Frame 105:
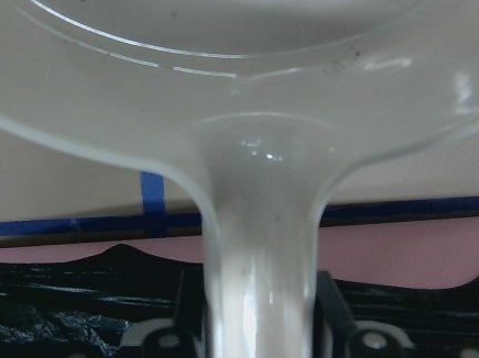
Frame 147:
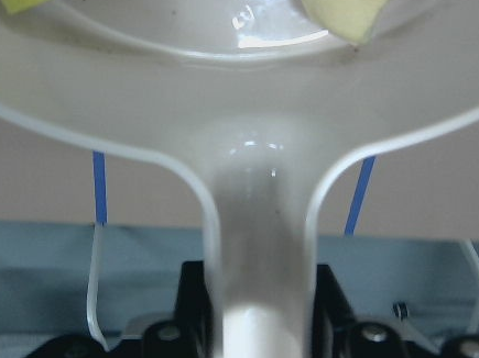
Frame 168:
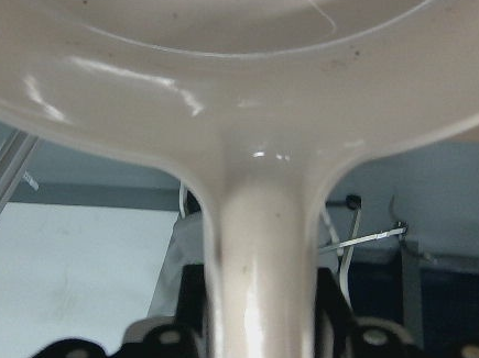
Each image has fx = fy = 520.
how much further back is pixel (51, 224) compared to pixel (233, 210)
About 179.2 cm.
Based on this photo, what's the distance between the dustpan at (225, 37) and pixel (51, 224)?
Approximately 190.6 cm.
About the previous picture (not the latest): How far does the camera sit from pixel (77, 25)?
It's roughly 17.5 cm from the lens.
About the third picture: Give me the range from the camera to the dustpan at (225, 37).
The depth is 18.2 cm.
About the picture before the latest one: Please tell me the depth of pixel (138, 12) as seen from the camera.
Somewhere near 17.9 cm.
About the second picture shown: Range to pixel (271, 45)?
The camera is 18.7 cm from pixel (271, 45).
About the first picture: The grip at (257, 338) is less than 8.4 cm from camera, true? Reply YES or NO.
NO.
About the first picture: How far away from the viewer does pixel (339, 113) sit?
It's roughly 17.4 cm from the lens.
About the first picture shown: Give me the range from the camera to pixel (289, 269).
Around 15.0 cm.
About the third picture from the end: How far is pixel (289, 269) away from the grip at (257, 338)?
About 2.1 cm.
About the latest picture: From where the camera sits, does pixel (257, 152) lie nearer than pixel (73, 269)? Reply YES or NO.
YES.
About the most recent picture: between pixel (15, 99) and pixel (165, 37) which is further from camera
Pixel (165, 37), it's more distant.
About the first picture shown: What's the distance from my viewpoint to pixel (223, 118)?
17.2 cm from the camera.
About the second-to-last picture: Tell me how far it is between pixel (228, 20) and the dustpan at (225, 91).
~3.1 cm
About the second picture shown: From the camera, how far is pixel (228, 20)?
It's about 18.4 cm away.
